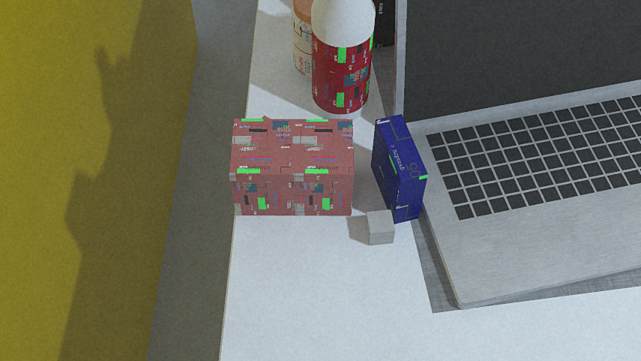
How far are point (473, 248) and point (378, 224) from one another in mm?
97

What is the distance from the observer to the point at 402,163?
0.696 metres

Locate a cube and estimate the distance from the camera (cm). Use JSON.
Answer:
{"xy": [379, 227], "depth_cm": 72.3}

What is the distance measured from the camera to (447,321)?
695 mm

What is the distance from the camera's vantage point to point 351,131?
28.50 inches

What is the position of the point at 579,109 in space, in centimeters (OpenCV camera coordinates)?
(29.2, -7.9, 82.3)

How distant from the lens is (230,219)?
1.630m

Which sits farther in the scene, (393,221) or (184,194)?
(184,194)

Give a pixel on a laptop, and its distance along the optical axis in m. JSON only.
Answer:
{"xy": [534, 133], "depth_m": 0.804}

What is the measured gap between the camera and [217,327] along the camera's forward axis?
4.880 feet

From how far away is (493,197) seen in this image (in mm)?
759

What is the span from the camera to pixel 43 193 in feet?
2.986

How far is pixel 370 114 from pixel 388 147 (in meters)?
0.136

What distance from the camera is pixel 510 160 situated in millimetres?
784

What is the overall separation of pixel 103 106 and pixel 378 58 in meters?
0.485

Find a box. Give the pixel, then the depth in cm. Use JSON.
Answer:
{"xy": [292, 166], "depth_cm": 70.0}

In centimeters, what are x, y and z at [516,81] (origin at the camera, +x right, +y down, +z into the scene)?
(21.4, -10.8, 79.8)

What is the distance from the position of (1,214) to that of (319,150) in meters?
0.362

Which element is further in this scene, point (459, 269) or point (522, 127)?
point (522, 127)

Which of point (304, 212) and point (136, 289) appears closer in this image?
point (304, 212)
